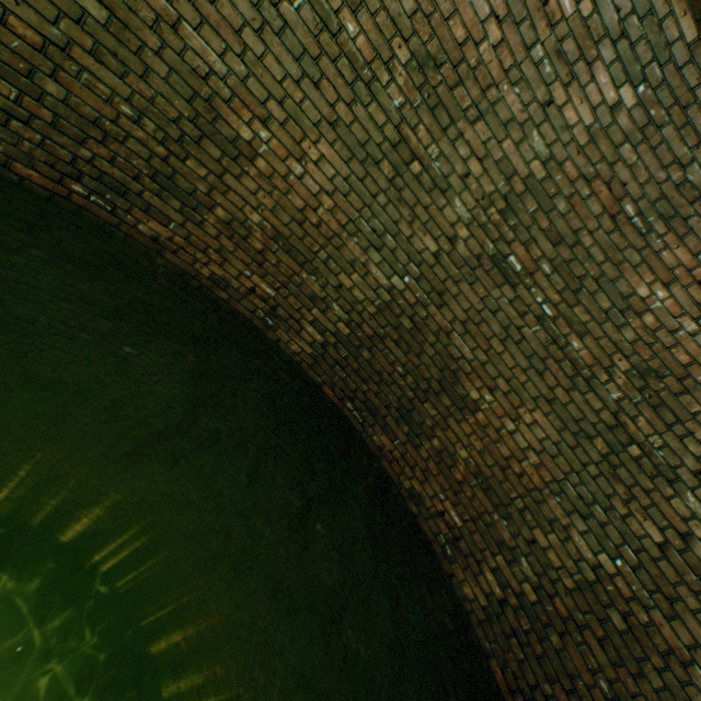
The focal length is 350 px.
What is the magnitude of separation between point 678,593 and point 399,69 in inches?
179

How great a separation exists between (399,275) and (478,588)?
322cm

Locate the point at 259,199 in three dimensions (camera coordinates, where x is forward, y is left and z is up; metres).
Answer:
(3.01, 0.79, 1.29)

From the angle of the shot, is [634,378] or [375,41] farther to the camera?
[634,378]

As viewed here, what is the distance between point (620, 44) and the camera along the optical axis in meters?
2.51

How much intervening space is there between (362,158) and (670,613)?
4.37 m

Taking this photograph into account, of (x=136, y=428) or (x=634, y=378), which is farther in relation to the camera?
(x=136, y=428)

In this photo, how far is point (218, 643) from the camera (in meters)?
5.16

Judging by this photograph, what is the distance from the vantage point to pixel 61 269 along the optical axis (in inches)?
122

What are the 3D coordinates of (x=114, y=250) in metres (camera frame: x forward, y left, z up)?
(3.07, 2.07, 0.88)

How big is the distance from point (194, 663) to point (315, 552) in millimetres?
3083

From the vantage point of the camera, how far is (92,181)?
267 cm

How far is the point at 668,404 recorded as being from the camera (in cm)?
295

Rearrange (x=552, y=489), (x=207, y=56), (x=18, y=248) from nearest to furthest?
(x=207, y=56) → (x=18, y=248) → (x=552, y=489)

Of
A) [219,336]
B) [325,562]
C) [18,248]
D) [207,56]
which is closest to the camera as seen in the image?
[207,56]

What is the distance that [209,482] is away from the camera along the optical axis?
4.79m

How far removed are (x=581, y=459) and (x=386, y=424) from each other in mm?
1863

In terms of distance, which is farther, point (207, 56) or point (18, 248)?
point (18, 248)

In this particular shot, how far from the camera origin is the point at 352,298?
11.5 feet

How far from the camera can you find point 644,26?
2.46 m

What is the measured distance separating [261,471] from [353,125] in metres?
3.97

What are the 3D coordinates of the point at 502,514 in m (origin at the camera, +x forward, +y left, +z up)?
(3.50, -1.51, -1.64)

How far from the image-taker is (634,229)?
2.91 metres
